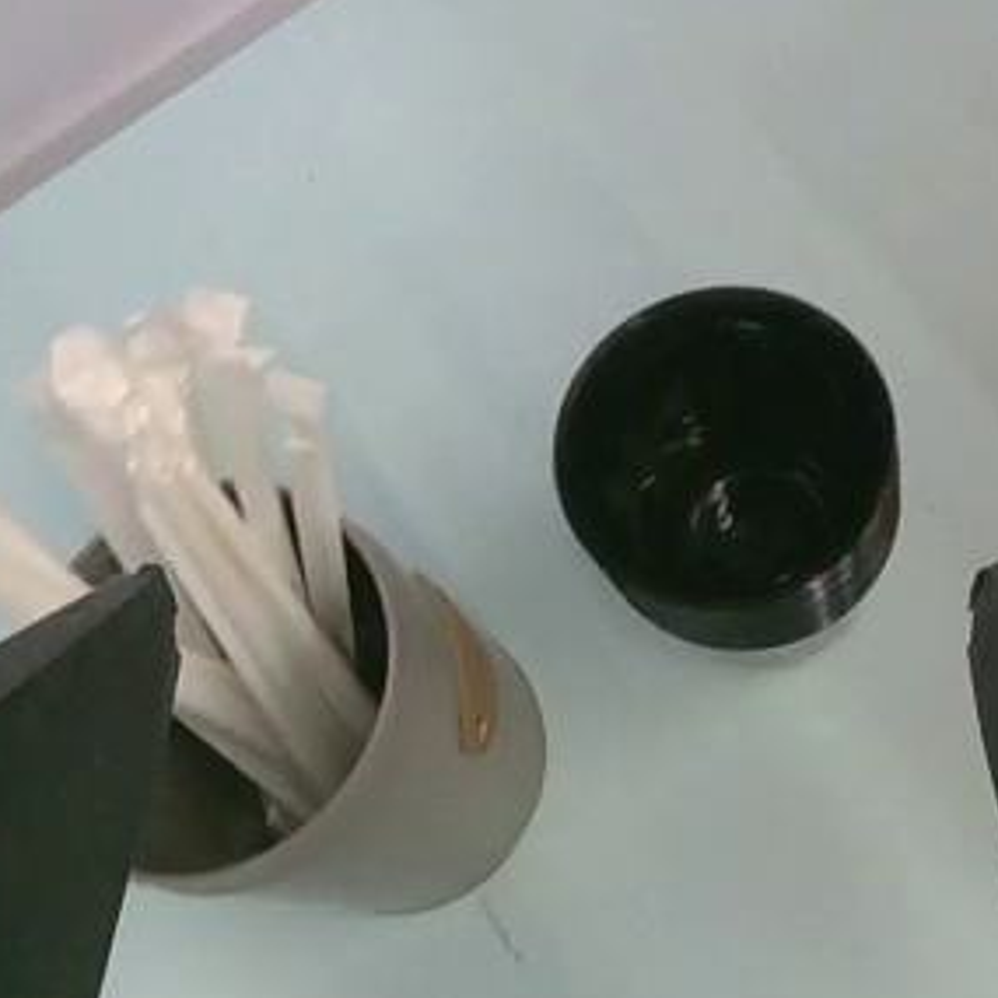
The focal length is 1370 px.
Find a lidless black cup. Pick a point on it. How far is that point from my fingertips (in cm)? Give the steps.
Where the fingertips would meet: at (566, 607), depth ≈ 14.9 cm
Lidless black cup: at (730, 425), depth ≈ 42.0 cm
Ahead = object depth − fingertip depth = 42.0 − 14.9 = 27.1 cm
Right of the fingertips ≈ 4.7 cm
Down from the fingertips ≈ -2.4 cm
Distance = √(ahead² + right² + down²) = √(27.1² + 4.7² + (-2.4)²) = 27.6 cm
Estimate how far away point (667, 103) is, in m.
0.559
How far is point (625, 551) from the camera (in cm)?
39.7
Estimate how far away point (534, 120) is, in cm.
57.1
